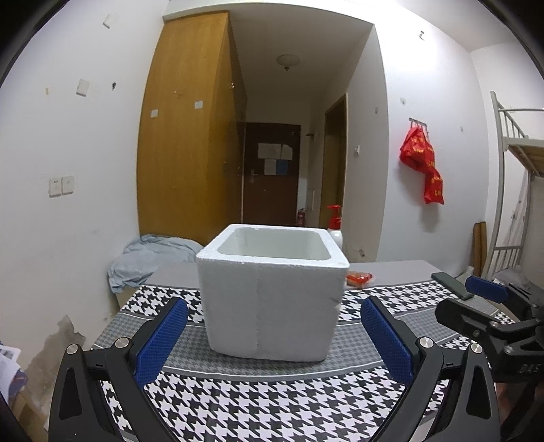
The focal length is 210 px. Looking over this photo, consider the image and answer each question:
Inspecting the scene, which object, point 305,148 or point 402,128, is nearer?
point 402,128

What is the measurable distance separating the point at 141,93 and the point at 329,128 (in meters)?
2.38

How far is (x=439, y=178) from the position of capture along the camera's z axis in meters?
1.22

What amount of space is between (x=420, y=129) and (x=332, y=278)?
1649 mm

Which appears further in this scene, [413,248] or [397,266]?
[413,248]

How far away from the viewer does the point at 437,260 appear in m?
1.51

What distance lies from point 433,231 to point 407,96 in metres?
1.16

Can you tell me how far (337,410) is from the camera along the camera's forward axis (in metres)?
0.18

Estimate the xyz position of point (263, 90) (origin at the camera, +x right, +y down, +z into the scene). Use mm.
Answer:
(-186, -2603, 3078)

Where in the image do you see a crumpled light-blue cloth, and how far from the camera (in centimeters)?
(150,258), 113.9 centimeters

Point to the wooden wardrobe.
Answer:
(190, 136)

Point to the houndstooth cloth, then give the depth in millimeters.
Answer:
(272, 408), 189 millimeters

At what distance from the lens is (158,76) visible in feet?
3.55

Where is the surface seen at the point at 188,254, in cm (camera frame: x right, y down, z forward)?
(-54.7, 11.6, 127.1)

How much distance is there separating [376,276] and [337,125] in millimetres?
2643

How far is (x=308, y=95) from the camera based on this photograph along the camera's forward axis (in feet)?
10.32

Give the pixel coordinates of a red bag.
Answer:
[423,167]

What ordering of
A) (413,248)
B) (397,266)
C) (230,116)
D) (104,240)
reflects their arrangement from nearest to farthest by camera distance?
1. (397,266)
2. (104,240)
3. (413,248)
4. (230,116)

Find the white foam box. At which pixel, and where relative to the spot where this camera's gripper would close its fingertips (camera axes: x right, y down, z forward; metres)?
(272, 306), offset (-0.001, 0.046, 0.101)

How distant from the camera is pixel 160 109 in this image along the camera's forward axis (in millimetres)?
1171

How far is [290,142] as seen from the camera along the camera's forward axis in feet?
12.00

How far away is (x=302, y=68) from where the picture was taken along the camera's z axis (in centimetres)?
214.6
